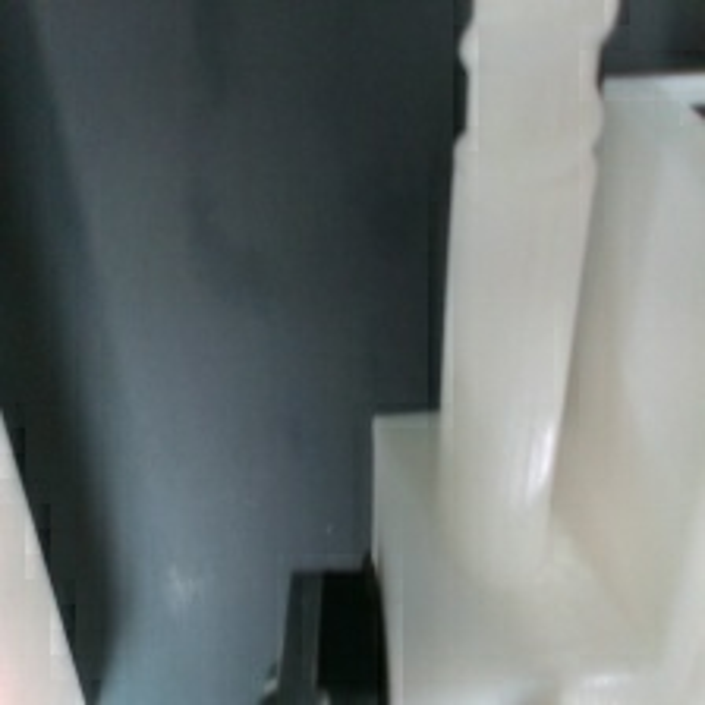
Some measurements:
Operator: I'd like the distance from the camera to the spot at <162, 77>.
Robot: 0.109 meters.
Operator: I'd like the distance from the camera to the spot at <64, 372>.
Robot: 0.127 meters.
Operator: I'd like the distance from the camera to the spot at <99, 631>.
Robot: 0.144 meters.
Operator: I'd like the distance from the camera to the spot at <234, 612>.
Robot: 0.138 meters.
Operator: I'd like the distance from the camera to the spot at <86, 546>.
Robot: 0.138 meters.
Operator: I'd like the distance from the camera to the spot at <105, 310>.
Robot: 0.122 meters.
